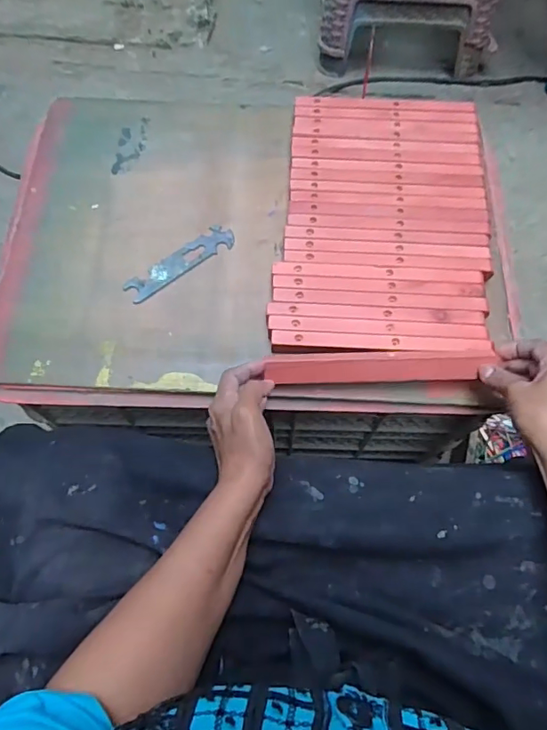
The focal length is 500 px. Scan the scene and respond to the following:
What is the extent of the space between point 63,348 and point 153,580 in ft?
0.942

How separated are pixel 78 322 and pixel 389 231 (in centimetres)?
35.3

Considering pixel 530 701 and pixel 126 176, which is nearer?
pixel 530 701

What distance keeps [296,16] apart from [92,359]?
3.526ft

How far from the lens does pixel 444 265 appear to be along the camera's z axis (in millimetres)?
543

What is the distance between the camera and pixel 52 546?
0.366m

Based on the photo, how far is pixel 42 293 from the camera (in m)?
0.552

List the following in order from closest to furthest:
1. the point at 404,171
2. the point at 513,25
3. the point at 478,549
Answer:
the point at 478,549
the point at 404,171
the point at 513,25

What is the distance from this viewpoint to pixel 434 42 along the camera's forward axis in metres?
1.142

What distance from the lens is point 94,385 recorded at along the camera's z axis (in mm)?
519

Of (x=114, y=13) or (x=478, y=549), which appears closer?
(x=478, y=549)

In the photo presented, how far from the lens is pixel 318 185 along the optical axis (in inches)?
22.94

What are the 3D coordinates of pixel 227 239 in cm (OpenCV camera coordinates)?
(-5.3, -14.4, 58.3)

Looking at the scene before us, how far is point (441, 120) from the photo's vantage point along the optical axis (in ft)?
2.043

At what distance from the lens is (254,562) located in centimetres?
42.9

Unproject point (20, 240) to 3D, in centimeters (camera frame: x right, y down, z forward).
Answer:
(-29.2, -14.3, 58.3)

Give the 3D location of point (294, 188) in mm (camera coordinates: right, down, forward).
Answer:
(25, -203, 585)

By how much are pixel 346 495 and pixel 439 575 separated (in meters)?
0.097

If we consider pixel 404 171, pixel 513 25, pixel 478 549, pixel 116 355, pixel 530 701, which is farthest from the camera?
pixel 513 25

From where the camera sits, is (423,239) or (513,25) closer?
(423,239)

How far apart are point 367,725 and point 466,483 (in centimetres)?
24.1

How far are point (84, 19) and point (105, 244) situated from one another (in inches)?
37.53

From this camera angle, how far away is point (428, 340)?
509 mm
